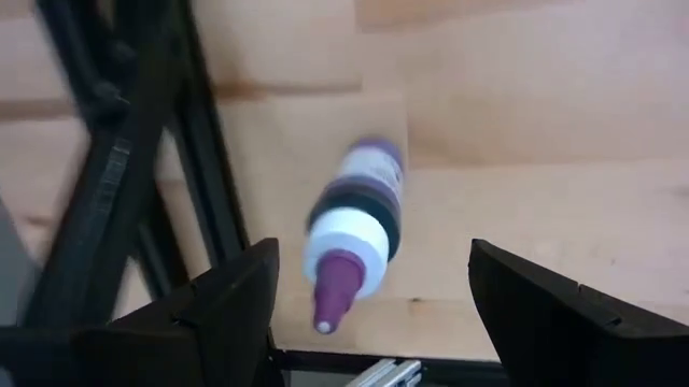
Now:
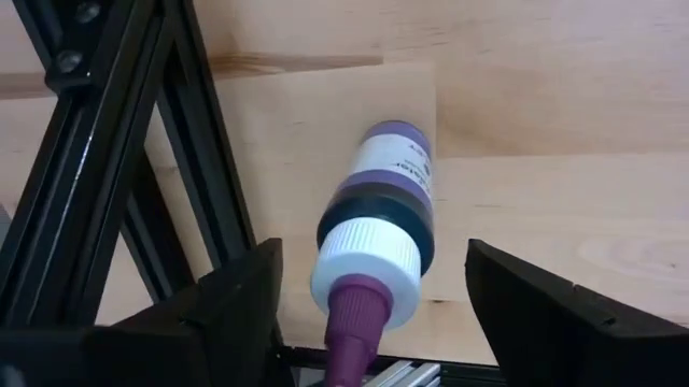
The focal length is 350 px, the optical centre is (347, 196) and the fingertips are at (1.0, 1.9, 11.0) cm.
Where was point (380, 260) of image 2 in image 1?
[357, 240]
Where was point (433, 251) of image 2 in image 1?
[399, 239]
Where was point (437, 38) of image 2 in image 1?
[407, 69]
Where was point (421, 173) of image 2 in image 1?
[392, 179]
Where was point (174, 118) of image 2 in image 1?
[185, 138]
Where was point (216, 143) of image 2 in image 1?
[219, 159]
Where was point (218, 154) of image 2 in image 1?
[220, 168]
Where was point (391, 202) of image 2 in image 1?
[367, 198]
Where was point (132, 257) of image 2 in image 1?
[141, 272]
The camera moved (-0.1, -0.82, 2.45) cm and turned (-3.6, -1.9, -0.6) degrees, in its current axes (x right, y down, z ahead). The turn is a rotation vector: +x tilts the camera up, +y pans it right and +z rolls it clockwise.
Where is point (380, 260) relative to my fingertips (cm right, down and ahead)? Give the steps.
In image 1: (357, 240)
Lens distortion: small
With the camera's turn undone = (357, 240) rotated by (3.6, 1.9, 0.6) degrees = (368, 218)
Parallax in y = 218 - 260 = -42 px
Pixels from centre = 218 - 196 = 22 px
Depth = (focal length × move down - pixels from centre × move ahead) / parallax = (350 × (-0.82) - 22 × 2.45) / (-42) = (-287 - 53.9) / (-42) = -340.9 / (-42) = 8.1 cm
Right of the camera = (x - centre x) × depth / focal length = (380 - 347) × 8.1 / 350 = 0.8 cm
Down from the camera = (y - centre y) × depth / focal length = (260 - 196) × 8.1 / 350 = 1.5 cm
From the fingertips = (right, down, depth) - fingertips = (0.8, 1.5, 8.1) - (1.0, 1.9, 11.0) = (-0.2, -0.4, -2.9) cm
If I closed now, would that point be between the fingertips? maybe
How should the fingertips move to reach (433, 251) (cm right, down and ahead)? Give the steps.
In image 1: (399, 239)
Lens distortion: small
With the camera's turn undone = (399, 239) rotated by (3.6, 1.9, 0.6) degrees = (410, 218)
Parallax in y = 218 - 251 = -33 px
Pixels from centre = 218 - 196 = 22 px
Depth = (focal length × move down - pixels from centre × move ahead) / parallax = (350 × (-0.82) - 22 × 2.45) / (-33) = (-287 - 53.9) / (-33) = -340.9 / (-33) = 10.3 cm
Right of the camera = (x - centre x) × depth / focal length = (433 - 347) × 10.3 / 350 = 2.5 cm
Down from the camera = (y - centre y) × depth / focal length = (251 - 196) × 10.3 / 350 = 1.6 cm
From the fingertips = (right, down, depth) - fingertips = (2.5, 1.6, 10.3) - (1.0, 1.9, 11.0) = (1.5, -0.3, -0.7) cm
If I closed now, would that point be between the fingertips? yes
